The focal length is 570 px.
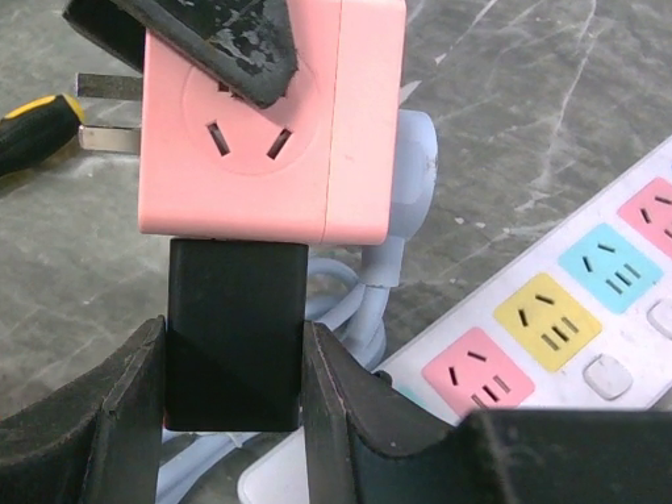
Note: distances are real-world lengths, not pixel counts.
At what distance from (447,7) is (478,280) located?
19.9 cm

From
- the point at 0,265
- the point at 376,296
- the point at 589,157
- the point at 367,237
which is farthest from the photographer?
the point at 589,157

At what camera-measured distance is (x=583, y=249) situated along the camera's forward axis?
27.3 cm

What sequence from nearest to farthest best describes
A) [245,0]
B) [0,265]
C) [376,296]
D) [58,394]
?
[58,394] < [245,0] < [376,296] < [0,265]

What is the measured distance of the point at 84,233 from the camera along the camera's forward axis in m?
0.29

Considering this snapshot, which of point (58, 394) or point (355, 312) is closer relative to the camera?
point (58, 394)

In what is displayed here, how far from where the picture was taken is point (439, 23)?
15.00 inches

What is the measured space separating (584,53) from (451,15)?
0.09m

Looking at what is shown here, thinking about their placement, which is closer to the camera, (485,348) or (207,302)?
(207,302)

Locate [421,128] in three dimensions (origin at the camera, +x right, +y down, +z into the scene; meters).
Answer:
(0.022, -0.033, 0.156)

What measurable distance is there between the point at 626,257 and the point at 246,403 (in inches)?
8.03

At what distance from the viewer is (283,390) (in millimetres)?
140

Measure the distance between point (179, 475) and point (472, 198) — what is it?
203 millimetres

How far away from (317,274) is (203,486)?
106 mm

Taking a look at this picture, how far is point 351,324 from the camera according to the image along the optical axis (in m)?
0.24

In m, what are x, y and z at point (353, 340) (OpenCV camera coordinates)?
(0.006, 0.035, 0.231)

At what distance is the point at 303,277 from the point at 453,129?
22.5 centimetres

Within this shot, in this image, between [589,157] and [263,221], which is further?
[589,157]

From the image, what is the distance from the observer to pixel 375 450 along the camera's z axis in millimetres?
65

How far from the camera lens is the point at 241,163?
4.96 inches

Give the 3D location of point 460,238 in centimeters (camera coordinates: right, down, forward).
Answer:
(6.3, -0.7, 30.4)

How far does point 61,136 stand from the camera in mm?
293

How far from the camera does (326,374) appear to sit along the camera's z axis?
0.10 meters
